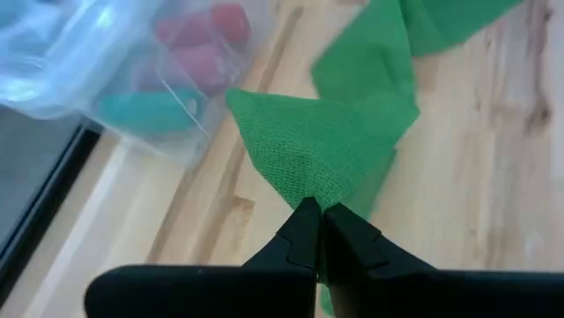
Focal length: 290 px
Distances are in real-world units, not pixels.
How far from the spot at 515,72 is the spot at 523,179?
=> 10.3 cm
Judge whether the spot at 414,103 lies more than 38 cm away from the camera. (yes/no)
=> no
Measure the spot at 481,262 to the spot at 263,61, straight line.
=> 28.7 cm
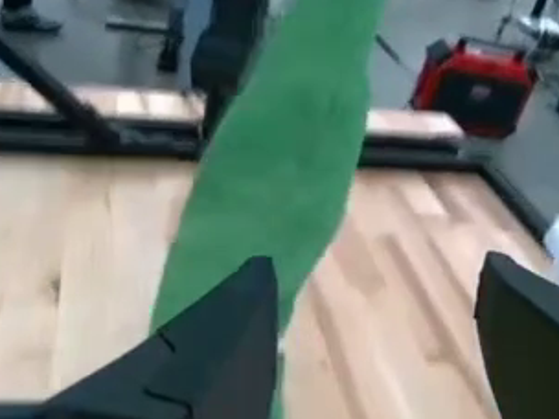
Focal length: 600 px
How far from the spot at 471,396 is the spot at 486,19?
=> 451.5 cm
Judge whether the spot at 35,124 lies more than 40 cm away from the camera. (yes/no)
=> yes
Measure the spot at 125,272 to the spot at 298,390, straight line.
=> 19.6 cm
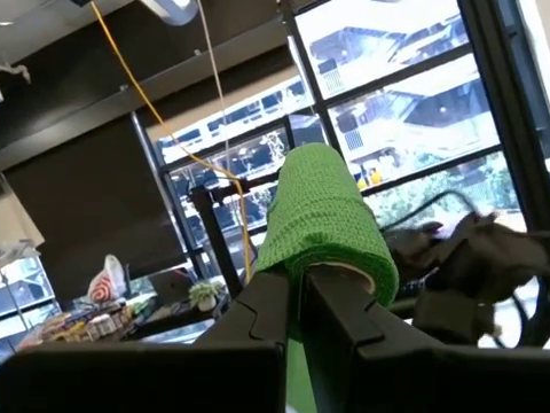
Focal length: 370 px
How far from the spot at 167,296 is the spot at 293,240?
=> 244.0 cm
Judge whether the spot at 293,240 lies more than 5 cm away from the camera. (yes/no)
=> yes
Measure the spot at 210,310 to the spot at 354,24, straight line.
=> 252.0 cm
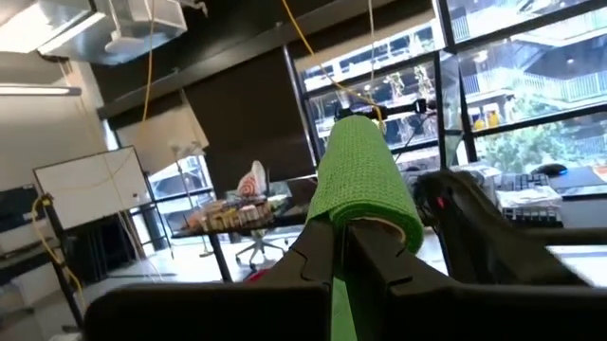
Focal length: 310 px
How far from the spot at 565,109 is the spot at 547,124?
=> 17.3 cm
Judge whether the spot at 547,124 lies more than 170 cm away from the camera. (yes/no)
=> yes
Measure the spot at 182,270 to the spot at 95,36, straight line.
=> 289.0 cm
